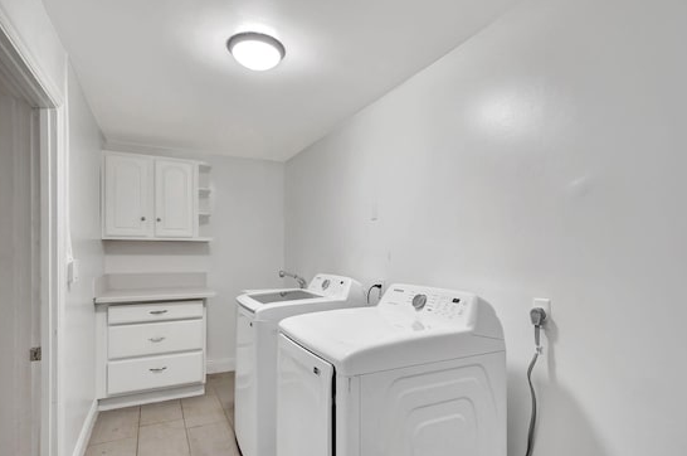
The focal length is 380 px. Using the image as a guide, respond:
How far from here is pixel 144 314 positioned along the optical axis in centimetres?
304

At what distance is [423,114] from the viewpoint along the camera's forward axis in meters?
2.05

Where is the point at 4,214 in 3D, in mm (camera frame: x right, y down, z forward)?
(-1385, -52, 1567)

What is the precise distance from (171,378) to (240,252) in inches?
53.4

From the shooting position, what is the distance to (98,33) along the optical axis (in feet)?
5.72

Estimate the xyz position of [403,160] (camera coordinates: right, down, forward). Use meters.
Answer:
(0.34, -0.38, 2.19)

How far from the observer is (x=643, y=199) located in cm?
112

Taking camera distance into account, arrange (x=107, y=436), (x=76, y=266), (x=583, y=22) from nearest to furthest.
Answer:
(x=583, y=22)
(x=76, y=266)
(x=107, y=436)

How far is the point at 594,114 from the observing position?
49.5 inches

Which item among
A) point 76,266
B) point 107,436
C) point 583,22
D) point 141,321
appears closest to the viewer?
point 583,22

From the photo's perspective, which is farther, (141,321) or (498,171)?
(141,321)

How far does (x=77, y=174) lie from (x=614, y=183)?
2.52m

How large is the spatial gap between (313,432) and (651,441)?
1006 mm

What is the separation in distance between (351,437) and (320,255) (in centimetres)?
216

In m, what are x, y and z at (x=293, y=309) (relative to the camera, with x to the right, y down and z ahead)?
(-0.27, 0.45, 2.10)

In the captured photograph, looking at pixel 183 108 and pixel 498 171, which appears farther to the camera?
pixel 183 108

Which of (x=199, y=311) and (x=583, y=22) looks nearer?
(x=583, y=22)

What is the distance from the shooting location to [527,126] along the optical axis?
58.2 inches

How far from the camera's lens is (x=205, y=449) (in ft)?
7.68

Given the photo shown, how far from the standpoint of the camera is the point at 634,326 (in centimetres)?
113

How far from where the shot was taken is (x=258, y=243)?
4047mm

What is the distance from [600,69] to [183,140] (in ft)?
10.3

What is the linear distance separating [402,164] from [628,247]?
1.25 m
